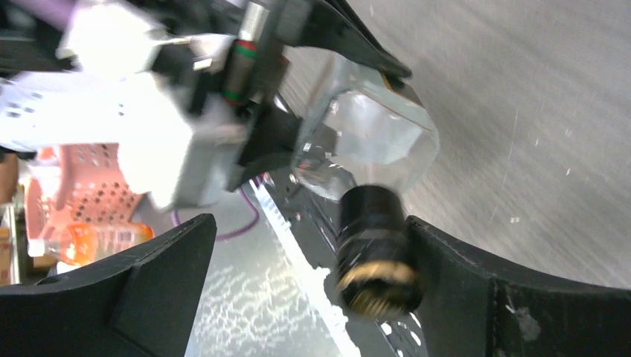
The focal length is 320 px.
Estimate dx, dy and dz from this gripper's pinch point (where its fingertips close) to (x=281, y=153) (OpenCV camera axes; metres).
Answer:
(-0.016, -0.037, 0.058)

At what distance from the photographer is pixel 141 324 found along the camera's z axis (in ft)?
0.285

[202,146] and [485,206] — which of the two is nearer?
[202,146]

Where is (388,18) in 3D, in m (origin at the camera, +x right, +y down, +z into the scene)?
(0.094, -0.201, 0.390)

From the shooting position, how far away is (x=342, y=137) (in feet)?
0.578

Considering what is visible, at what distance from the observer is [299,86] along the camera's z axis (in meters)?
0.474

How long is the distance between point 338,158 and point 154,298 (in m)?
0.115

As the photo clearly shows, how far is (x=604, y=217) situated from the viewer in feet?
0.832

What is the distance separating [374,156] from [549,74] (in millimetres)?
225

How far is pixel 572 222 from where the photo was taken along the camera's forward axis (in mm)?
265

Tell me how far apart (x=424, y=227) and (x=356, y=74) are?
0.095 m

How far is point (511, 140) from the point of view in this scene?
298mm

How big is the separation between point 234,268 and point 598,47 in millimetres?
514

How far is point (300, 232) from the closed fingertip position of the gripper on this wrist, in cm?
29.8

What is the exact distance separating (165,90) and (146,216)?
71.2 cm

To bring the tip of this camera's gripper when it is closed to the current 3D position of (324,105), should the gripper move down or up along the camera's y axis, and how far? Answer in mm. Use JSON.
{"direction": "up", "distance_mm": 60}

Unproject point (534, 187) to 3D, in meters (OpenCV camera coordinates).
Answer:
(0.199, 0.004, 0.284)

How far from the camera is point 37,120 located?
13.04 inches

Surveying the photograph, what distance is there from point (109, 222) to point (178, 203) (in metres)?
0.643

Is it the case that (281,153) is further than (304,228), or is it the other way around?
(304,228)

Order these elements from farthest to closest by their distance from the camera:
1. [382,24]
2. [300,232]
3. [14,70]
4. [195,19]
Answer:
[300,232]
[382,24]
[14,70]
[195,19]

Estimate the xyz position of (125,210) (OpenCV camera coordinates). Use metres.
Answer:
(-0.421, 0.062, 0.723)

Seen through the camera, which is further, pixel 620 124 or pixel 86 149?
pixel 86 149

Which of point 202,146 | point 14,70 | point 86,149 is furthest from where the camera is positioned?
point 86,149

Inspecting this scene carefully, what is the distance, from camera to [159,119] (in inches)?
4.24

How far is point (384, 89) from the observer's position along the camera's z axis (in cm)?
17.2

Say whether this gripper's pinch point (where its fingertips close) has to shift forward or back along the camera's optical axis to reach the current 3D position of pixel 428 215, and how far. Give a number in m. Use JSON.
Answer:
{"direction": "forward", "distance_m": 0.191}
